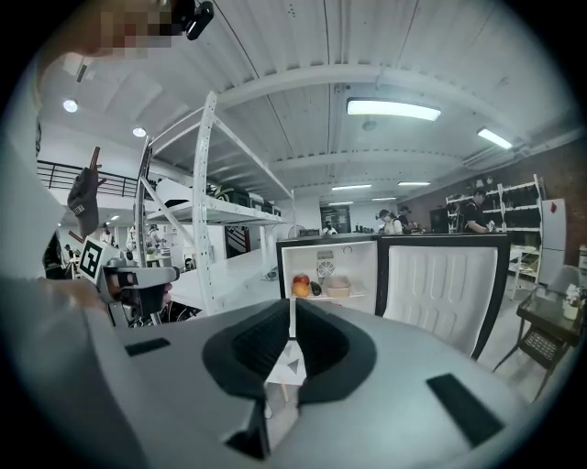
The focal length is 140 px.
How do the container at (337, 287) and the spot at pixel (365, 148) compare, which is closer to the camera?
container at (337, 287)
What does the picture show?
A fisheye view of a bright workshop shows a small open fridge with fruit inside, white metal shelving on the left, and a few people in the background.
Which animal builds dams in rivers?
The beaver
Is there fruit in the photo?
Yes, there is some round red and orange fruit.
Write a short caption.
A gripper's view of an open mini fridge in a busy workshop.
